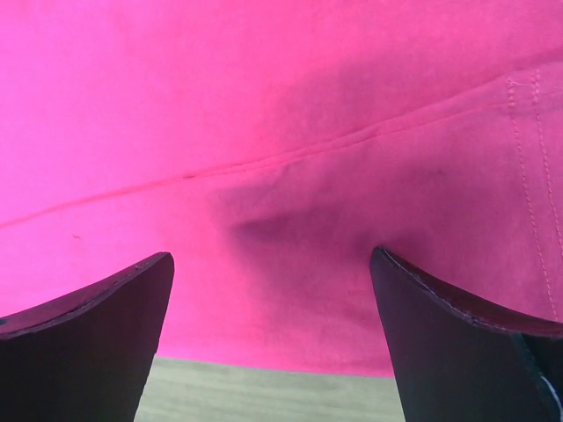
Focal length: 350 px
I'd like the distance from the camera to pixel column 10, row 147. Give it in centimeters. 21.0 cm
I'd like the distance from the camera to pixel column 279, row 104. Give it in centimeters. 13.7 cm
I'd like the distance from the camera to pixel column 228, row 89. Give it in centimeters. 14.3 cm
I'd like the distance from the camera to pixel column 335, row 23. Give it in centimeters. 11.9 cm
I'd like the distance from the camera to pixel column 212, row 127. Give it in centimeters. 15.2 cm
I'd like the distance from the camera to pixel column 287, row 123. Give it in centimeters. 13.8 cm
